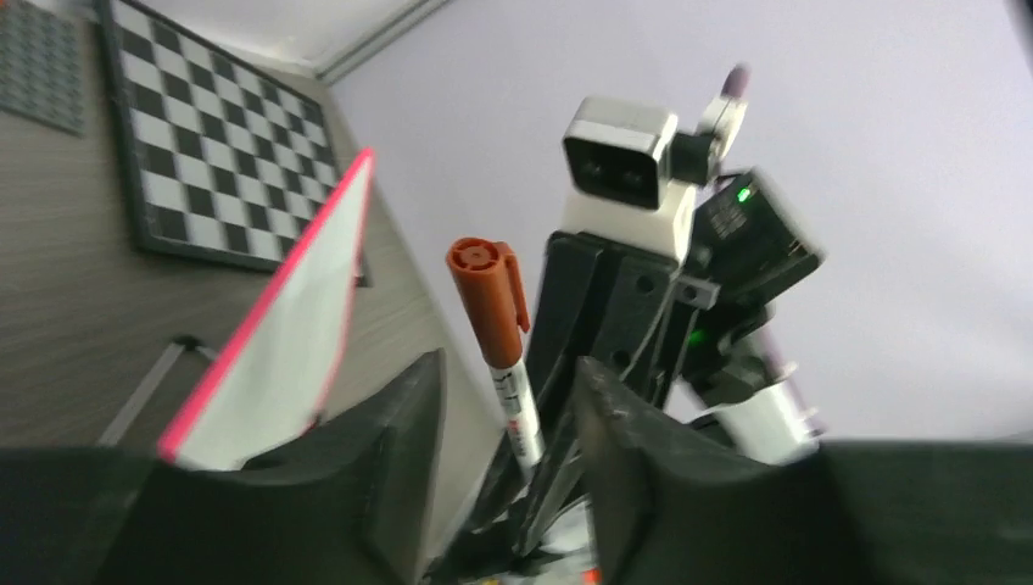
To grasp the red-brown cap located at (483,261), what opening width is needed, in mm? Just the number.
14
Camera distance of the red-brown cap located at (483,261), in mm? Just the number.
111
